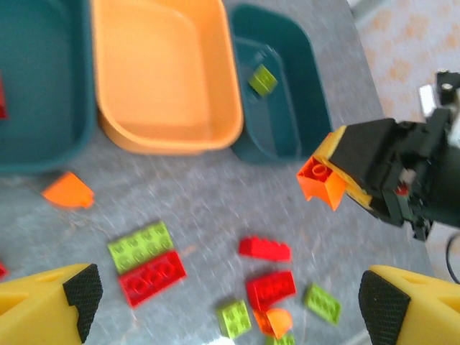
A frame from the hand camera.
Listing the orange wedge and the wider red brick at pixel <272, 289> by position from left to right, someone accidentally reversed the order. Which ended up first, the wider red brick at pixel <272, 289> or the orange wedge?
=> The wider red brick.
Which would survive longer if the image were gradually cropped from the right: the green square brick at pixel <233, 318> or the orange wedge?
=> The orange wedge.
